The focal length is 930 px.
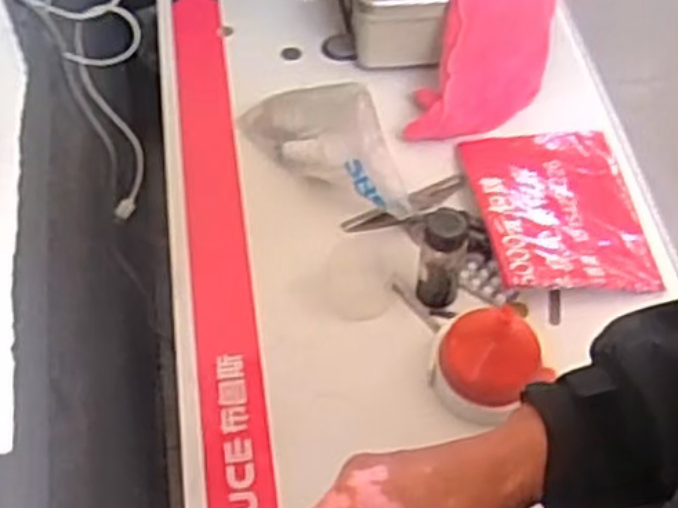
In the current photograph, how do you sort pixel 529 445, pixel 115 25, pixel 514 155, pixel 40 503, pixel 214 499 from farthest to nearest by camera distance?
1. pixel 514 155
2. pixel 115 25
3. pixel 214 499
4. pixel 40 503
5. pixel 529 445

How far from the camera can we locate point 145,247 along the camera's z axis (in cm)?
181.7

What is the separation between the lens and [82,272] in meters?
1.027

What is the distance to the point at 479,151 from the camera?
1.053 meters

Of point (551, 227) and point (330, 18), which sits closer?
point (551, 227)

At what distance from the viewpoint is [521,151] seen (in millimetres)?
1059

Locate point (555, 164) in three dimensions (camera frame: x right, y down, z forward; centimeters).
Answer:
(24.3, -10.0, 103.7)

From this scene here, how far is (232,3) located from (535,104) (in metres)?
0.404

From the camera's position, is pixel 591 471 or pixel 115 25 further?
pixel 115 25

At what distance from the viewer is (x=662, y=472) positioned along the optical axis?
1.595ft

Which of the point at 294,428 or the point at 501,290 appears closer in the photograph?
the point at 294,428

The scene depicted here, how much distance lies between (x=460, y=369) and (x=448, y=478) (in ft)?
1.155

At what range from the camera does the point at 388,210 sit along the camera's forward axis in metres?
0.961

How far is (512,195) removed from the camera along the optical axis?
3.268ft

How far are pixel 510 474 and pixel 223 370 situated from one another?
0.450 m

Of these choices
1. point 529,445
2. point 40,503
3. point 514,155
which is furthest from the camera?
point 514,155

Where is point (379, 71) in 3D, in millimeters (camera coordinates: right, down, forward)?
(50, -221, 1143)

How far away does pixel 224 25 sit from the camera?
3.906 feet

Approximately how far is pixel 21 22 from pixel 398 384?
1.512ft

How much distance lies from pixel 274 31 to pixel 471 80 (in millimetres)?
277

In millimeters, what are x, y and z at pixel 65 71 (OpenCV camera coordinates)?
(-252, -169, 896)

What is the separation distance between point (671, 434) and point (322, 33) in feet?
2.714

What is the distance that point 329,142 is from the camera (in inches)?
40.03
